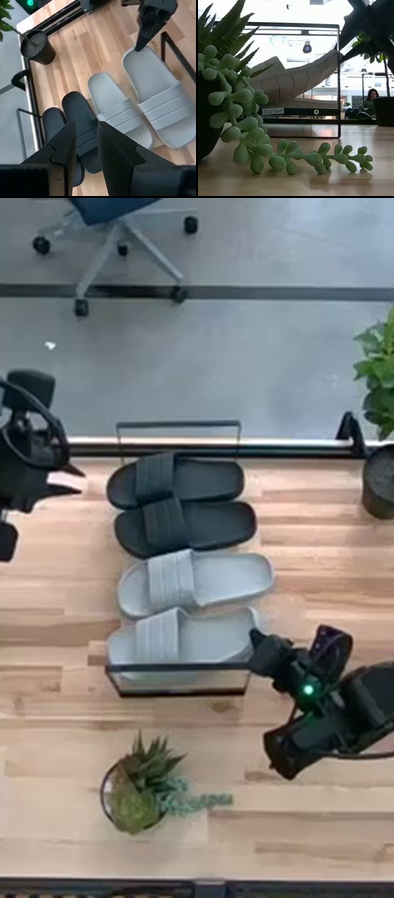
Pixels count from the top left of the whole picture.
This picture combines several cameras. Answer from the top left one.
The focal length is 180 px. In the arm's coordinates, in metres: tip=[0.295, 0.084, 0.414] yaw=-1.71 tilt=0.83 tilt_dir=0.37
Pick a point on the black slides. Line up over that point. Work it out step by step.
Black slides: pixel (80, 122)
Where the gripper would land: (155, 155)
Gap right in the image ≈ -0.178 m
Gap up in the image ≈ 0.093 m
Image right, in the arm's axes = (cos(yaw), sin(yaw)) = (cos(-1.71), sin(-1.71)) = (-0.139, -0.990)
Image up, in the arm's axes = (-sin(yaw), cos(yaw)) = (0.990, -0.139)
Move = gap right × image right + gap up × image up = -0.178 × (-0.139, -0.990) + 0.093 × (0.990, -0.139) = (0.117, 0.163) m
Goal = tip + move = (0.295, 0.084) + (0.117, 0.163) = (0.412, 0.247) m
Length of the move = √(0.117² + 0.163²) = 0.201 m
Lined up already (within 0.02 m)? 0.201 ≥ 0.02, so no
